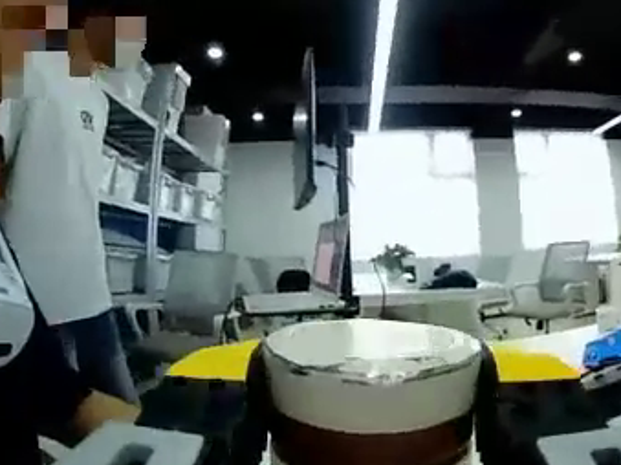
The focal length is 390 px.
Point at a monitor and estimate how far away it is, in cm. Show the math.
Position in the image: (332, 235)
Opposite edges: (324, 290), (334, 221)
Size in pixels = √((334 − 324)² + (290 − 221)²) = 70 px
Actual size ≈ 20.5 cm
Depth = focal length × actual size ÷ size in pixels = 390 × 20.5 ÷ 70 = 114.2 cm
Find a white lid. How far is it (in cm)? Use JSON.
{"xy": [323, 378], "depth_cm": 8.2}
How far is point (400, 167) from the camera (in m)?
4.959
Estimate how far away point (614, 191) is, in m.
4.483
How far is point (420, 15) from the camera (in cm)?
305.3
